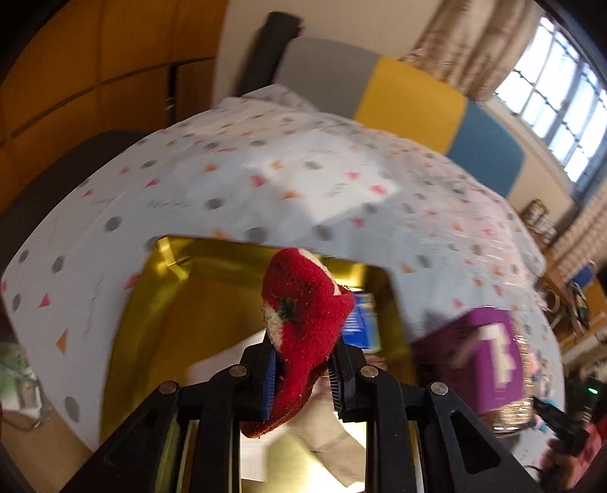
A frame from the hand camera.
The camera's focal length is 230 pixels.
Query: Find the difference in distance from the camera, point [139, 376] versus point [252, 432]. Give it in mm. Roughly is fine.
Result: About 94 millimetres.
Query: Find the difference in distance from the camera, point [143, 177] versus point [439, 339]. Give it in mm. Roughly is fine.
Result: About 148 millimetres.
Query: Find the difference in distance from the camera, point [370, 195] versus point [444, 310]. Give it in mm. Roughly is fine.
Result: About 127 millimetres.
